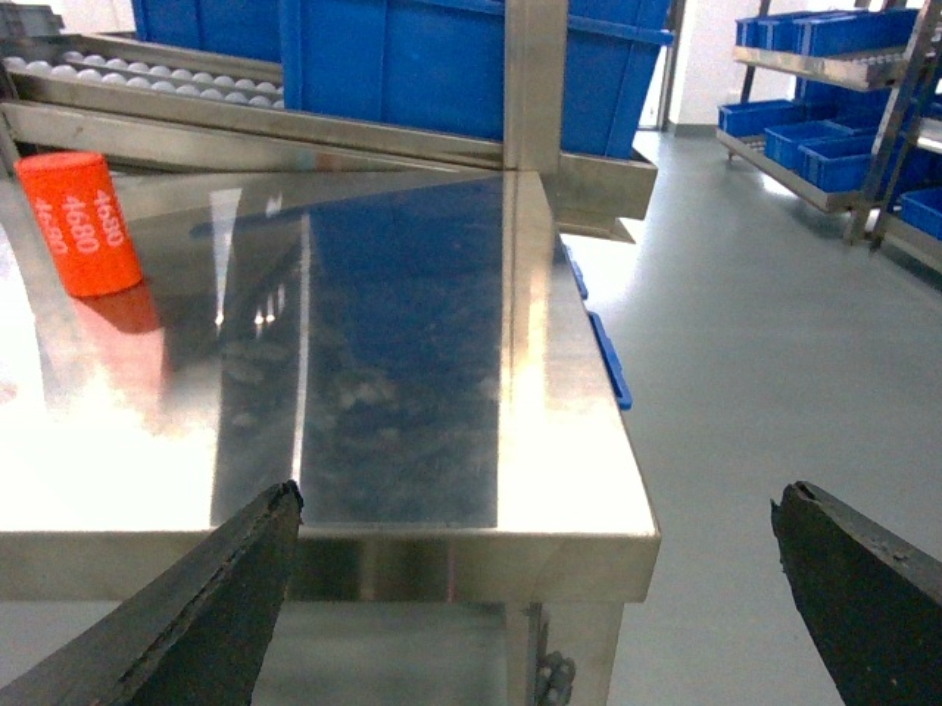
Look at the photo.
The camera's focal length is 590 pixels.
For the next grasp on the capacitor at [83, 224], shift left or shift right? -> left
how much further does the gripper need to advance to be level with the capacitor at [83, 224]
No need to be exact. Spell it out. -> two hundred seventy-nine millimetres
